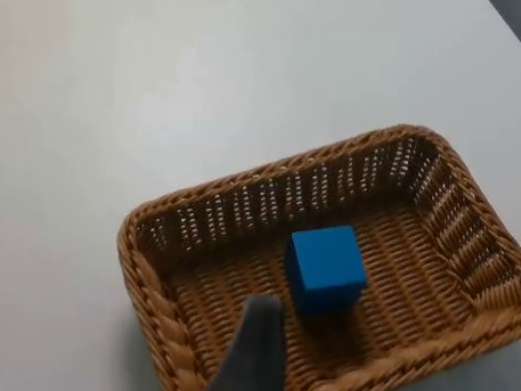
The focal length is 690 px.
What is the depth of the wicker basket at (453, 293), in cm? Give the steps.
Actual span ~ 28.9 cm
Edge pixels: (146, 336), (503, 227)
Span in pixels = sqrt((503 - 146)**2 + (336 - 227)**2) = 373 px
Distance = focal length * actual span / span in pixels = 690 * 28.9 / 373 = 53.5 cm
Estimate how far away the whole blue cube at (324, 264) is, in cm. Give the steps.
Actual span ~ 6.5 cm
Edge pixels: (318, 229), (332, 310)
Span in pixels = sqrt((332 - 318)**2 + (310 - 229)**2) = 82 px
Distance = focal length * actual span / span in pixels = 690 * 6.5 / 82 = 54.7 cm
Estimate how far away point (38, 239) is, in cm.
58.1
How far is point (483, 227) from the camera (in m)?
0.557
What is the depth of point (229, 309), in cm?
55.5
